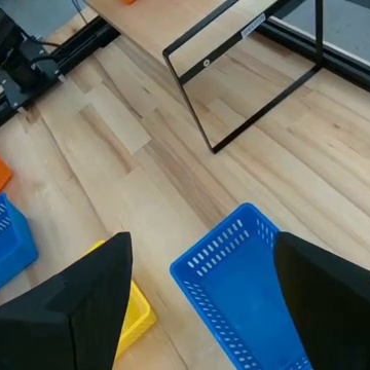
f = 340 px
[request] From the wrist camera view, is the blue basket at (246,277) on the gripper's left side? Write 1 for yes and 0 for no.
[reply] 0
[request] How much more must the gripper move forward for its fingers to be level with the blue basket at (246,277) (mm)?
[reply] 222 mm.
